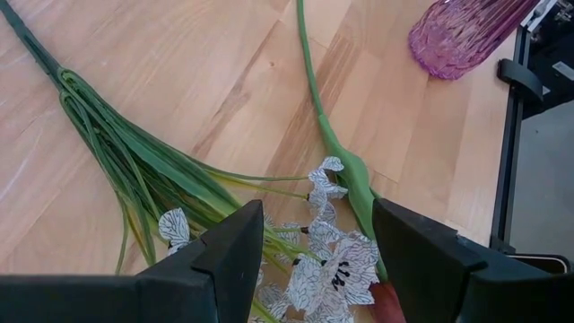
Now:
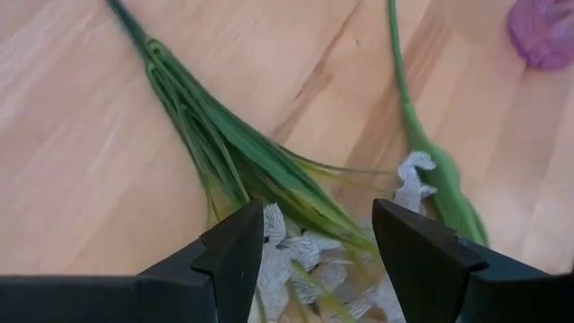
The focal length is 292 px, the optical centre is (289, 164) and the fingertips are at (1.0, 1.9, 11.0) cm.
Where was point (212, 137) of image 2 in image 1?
[123, 156]
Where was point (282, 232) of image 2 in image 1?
[186, 235]
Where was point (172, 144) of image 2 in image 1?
[91, 164]
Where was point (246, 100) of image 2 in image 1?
[166, 121]
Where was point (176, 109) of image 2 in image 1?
[88, 132]
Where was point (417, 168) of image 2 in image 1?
[326, 171]
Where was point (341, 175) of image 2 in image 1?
[258, 184]
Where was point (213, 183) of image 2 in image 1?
[125, 198]
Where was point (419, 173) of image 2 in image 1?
[328, 176]
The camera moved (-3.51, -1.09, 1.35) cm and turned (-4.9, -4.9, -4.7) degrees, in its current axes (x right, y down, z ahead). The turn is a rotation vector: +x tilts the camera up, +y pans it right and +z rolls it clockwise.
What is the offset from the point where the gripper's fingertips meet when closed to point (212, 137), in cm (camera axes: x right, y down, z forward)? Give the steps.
Same point in image 1: (123, 156)
Lens distortion: small
Without the rotation = (123, 156) rotated by (4.9, 4.9, 4.7) degrees = (156, 120)
Disparity in x = 156 - 212 = -56 px
Pixels from centre = 156 - 289 = -133 px
Depth = (focal length * move right - pixels from centre * move ahead) / disparity = (292 * (-3.51) - (-133) * 1.35) / (-56) = (-1024.92 - (-179.55)) / (-56) = -845.37 / (-56) = 15.1 cm
Right of the camera = (x - centre x) * depth / focal length = (212 - 289) * 15.1 / 292 = -4.0 cm
Down from the camera = (y - centre y) * depth / focal length = (137 - 164) * 15.1 / 292 = -1.4 cm
Offset = (right, down, depth) - fingertips = (-4.0, -1.4, 15.1) - (1.0, 1.9, 11.0) = (-5.0, -3.3, 4.1) cm
Between the fingers? no
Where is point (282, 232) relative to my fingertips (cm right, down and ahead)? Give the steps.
Same point in image 1: (186, 235)
Lens distortion: small
Without the rotation = (186, 235) rotated by (4.9, 4.9, 4.7) degrees = (210, 200)
Disparity in x = 210 - 282 = -72 px
Pixels from centre = 210 - 289 = -79 px
Depth = (focal length * move right - pixels from centre * move ahead) / disparity = (292 * (-3.51) - (-79) * 1.35) / (-72) = (-1024.92 - (-106.65)) / (-72) = -918.27 / (-72) = 12.8 cm
Right of the camera = (x - centre x) * depth / focal length = (282 - 289) * 12.8 / 292 = -0.3 cm
Down from the camera = (y - centre y) * depth / focal length = (232 - 164) * 12.8 / 292 = 3.0 cm
Offset = (right, down, depth) - fingertips = (-0.3, 3.0, 12.8) - (1.0, 1.9, 11.0) = (-1.3, 1.1, 1.8) cm
Between the fingers? maybe
